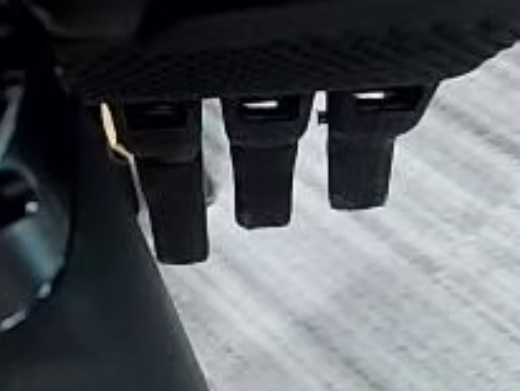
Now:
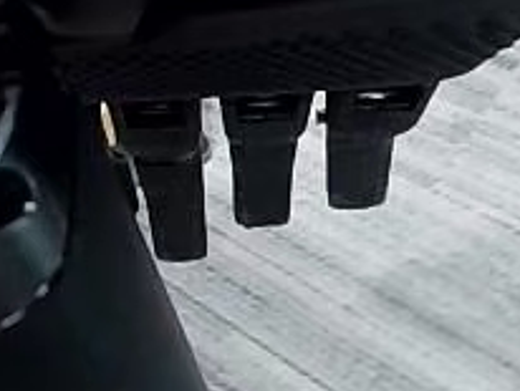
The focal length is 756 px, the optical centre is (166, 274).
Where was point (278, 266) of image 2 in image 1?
[265, 329]
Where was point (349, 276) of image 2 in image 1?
[335, 352]
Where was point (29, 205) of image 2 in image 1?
on the gripper
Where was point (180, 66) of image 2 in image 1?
on the gripper
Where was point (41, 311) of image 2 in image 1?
on the gripper
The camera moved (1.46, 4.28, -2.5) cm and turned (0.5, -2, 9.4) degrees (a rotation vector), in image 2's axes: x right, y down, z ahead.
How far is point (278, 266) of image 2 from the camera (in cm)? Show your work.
Match in image 1: (265, 329)
Lens distortion: small
Without the rotation = (265, 329) rotated by (-0.5, 2, -9.4) degrees = (300, 317)
Disparity in y = 317 - 266 = 51 px
Pixels from centre = 317 - 274 = 43 px
Depth = (focal length * move down - pixels from centre * move ahead) / disparity = (756 * 4.28 - 43 * (-2.5)) / 51 = (3235.68 - (-107.5)) / 51 = 3343.18 / 51 = 65.6 cm
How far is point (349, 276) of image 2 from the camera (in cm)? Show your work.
Match in image 1: (335, 352)
Lens distortion: small
Without the rotation = (335, 352) rotated by (-0.5, 2, -9.4) degrees = (374, 328)
Disparity in y = 328 - 276 = 52 px
Pixels from centre = 328 - 274 = 54 px
Depth = (focal length * move down - pixels from centre * move ahead) / disparity = (756 * 4.28 - 54 * (-2.5)) / 52 = (3235.68 - (-135)) / 52 = 3370.68 / 52 = 64.8 cm
